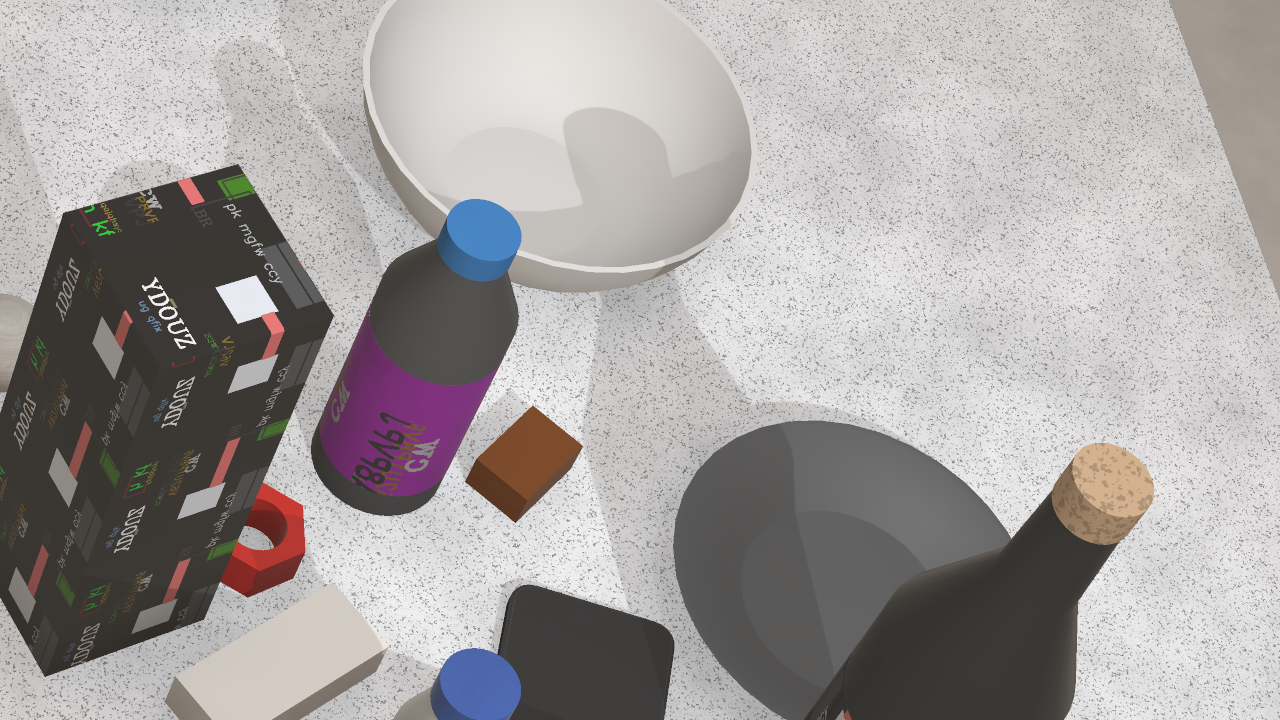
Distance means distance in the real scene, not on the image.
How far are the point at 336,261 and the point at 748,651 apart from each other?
0.250 metres

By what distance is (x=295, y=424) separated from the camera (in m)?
1.439

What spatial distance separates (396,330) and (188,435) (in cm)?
13.8

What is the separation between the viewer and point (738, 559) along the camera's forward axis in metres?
1.466

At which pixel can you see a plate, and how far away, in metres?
(813, 548), 1.485 metres

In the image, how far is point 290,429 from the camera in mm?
1437

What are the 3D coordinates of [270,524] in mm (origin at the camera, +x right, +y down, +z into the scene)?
(-149, 67, 1396)

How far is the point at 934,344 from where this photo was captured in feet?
5.195

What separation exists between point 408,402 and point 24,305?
161mm

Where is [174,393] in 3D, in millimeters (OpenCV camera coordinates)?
(-161, 12, 1195)

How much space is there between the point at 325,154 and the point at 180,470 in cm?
31.5

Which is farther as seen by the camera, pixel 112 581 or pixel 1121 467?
pixel 112 581

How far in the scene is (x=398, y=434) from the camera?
1381 millimetres

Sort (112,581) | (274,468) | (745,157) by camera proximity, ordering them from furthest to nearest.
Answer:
(745,157), (274,468), (112,581)

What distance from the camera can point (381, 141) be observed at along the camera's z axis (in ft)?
4.795

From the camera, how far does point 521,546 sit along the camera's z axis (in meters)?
1.440

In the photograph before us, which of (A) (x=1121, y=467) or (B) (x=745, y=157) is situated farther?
(B) (x=745, y=157)

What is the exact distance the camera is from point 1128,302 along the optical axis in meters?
1.640

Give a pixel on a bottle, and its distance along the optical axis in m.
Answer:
(421, 364), 1.346 m
